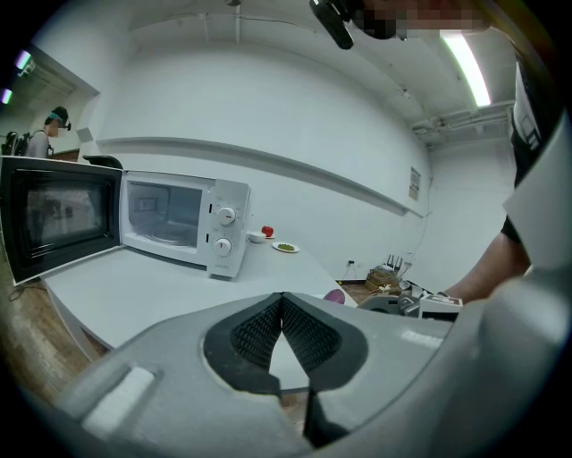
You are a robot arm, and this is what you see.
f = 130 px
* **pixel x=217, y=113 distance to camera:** 41.2 in.
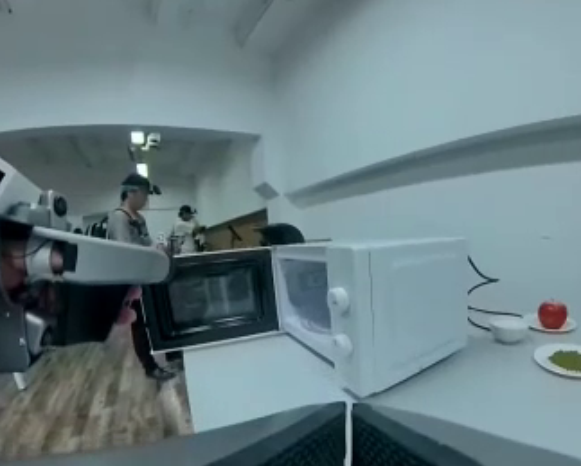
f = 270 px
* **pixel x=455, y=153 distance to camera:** 51.8 in.
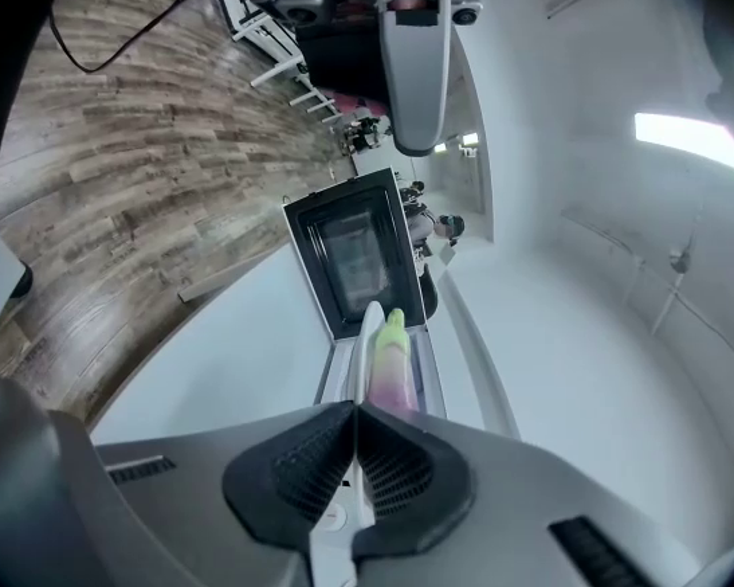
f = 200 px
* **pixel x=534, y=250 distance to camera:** 89.4 in.
